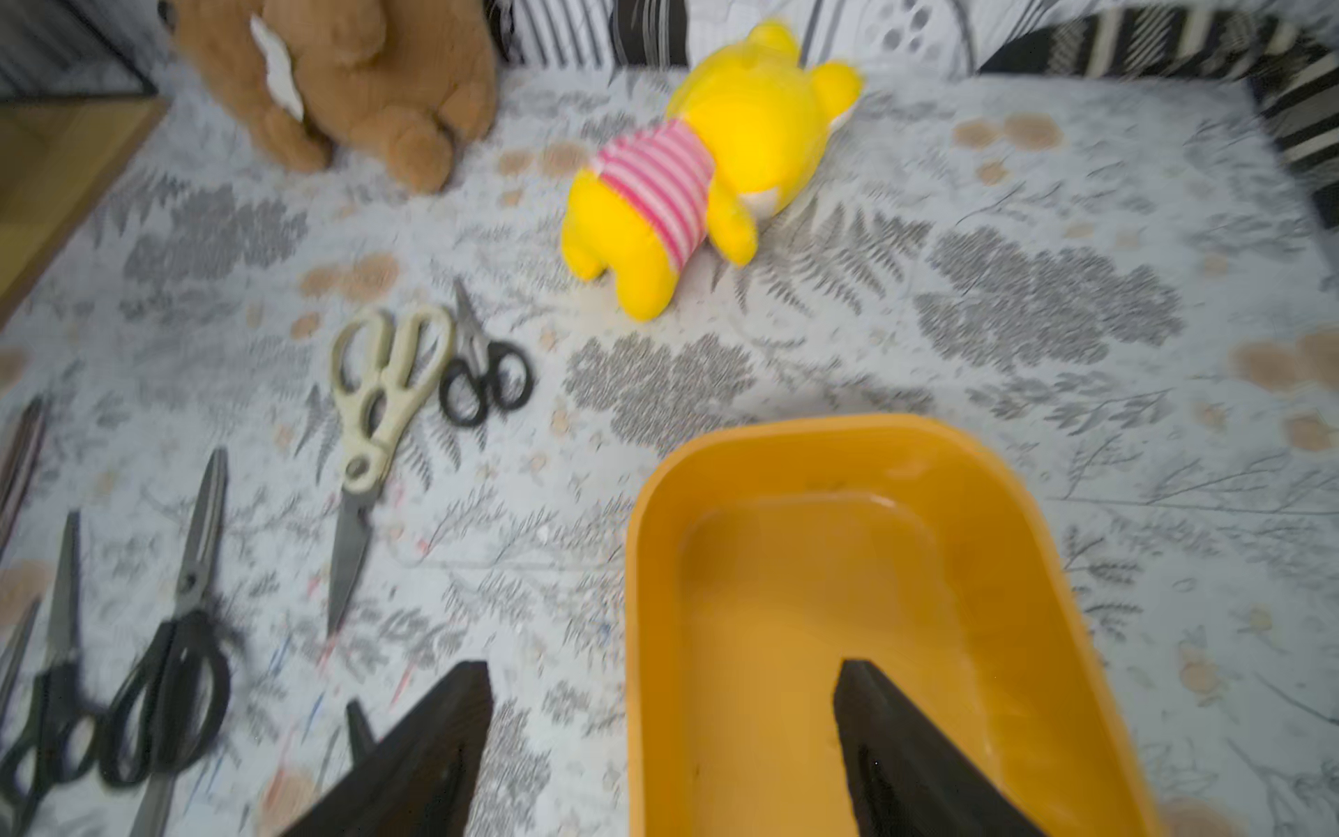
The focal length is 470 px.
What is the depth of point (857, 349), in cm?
28.9
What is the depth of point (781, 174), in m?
0.279
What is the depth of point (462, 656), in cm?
24.1
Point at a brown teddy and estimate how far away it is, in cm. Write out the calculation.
Position in the image: (392, 62)
Endpoints: (215, 96), (495, 96)
Size in the image = 495 - 215 = 280 px
Physical size ≈ 21.1 cm
Depth = focal length * physical size / size in the image = 470 * 21.1 / 280 = 35.4 cm
